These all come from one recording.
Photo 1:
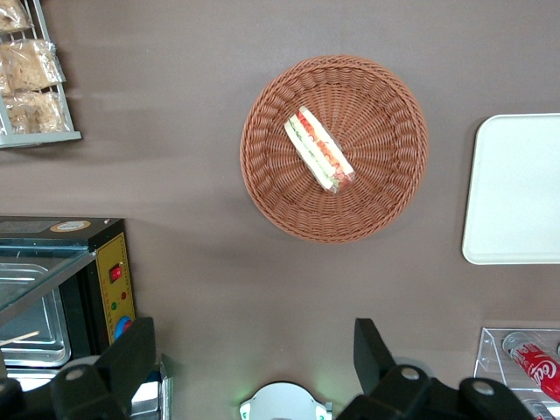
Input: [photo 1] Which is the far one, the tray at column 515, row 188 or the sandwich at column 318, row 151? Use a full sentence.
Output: Of the two, the tray at column 515, row 188 and the sandwich at column 318, row 151, the farther is the tray.
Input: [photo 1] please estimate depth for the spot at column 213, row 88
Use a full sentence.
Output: Along the camera's viewing axis, the spot at column 213, row 88 is 56.6cm out.
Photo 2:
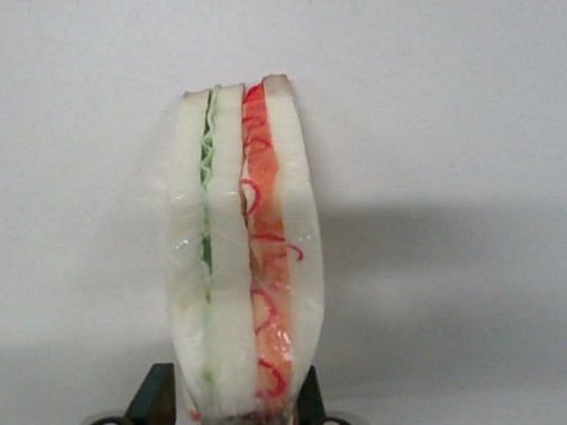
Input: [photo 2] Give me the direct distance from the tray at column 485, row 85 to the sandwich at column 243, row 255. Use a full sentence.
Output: The segment joining the tray at column 485, row 85 and the sandwich at column 243, row 255 has a length of 13.7cm.
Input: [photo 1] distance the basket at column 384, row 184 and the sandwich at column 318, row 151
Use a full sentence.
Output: The distance of the basket at column 384, row 184 from the sandwich at column 318, row 151 is about 15.7cm.
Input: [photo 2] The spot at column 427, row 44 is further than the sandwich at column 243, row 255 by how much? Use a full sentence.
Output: The range offset of the spot at column 427, row 44 beyond the sandwich at column 243, row 255 is 6.2cm.
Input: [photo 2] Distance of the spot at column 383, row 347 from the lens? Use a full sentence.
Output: The camera is separated from the spot at column 383, row 347 by 22.8cm.
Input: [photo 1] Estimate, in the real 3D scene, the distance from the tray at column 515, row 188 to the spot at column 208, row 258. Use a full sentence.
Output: Going straight from the tray at column 515, row 188 to the spot at column 208, row 258 covers 56.6cm.
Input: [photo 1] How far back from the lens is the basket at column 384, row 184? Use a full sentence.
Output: The camera's distance to the basket at column 384, row 184 comes out to 57.9cm.
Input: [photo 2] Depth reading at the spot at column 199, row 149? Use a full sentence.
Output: The camera's distance to the spot at column 199, row 149 comes out to 16.6cm.
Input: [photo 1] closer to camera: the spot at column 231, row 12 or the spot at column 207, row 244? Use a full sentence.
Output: Comparing the spot at column 231, row 12 with the spot at column 207, row 244, the nearer to the camera is the spot at column 231, row 12.
